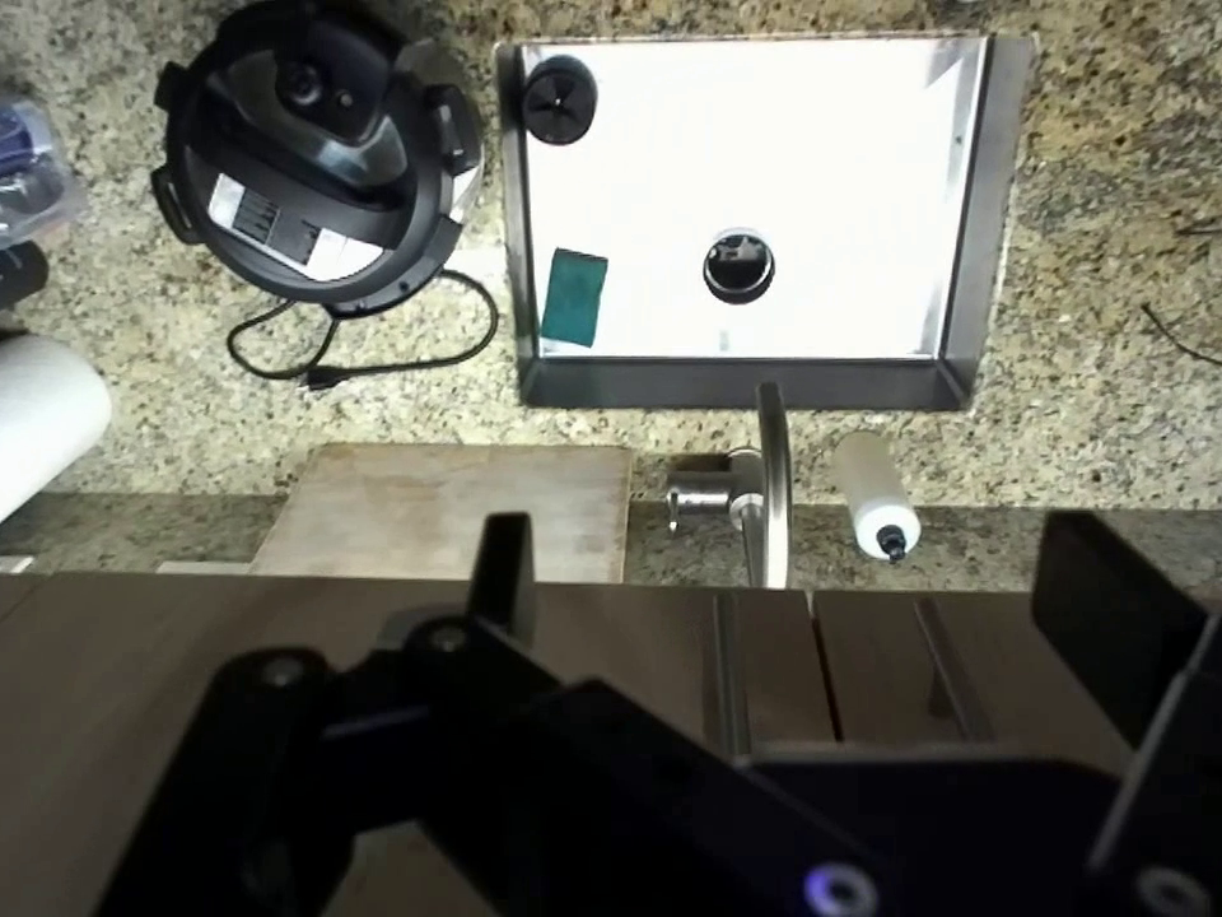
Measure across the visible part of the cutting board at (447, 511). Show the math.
Physical size ~ 36.9 cm
Edge pixels: (284, 508), (626, 515)
Size in the image = sqrt((626 - 284)**2 + (515 - 508)**2) = 342 px
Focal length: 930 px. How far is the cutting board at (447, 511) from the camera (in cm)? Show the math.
Depth = focal length * physical size / size in the image = 930 * 36.9 / 342 = 100.3 cm
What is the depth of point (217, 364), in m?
1.067
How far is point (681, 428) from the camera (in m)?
1.082
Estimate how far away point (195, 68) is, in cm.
70.9
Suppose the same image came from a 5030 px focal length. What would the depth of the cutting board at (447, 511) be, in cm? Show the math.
Depth = focal length * physical size / size in the image = 5030 * 36.9 / 342 = 542.7 cm
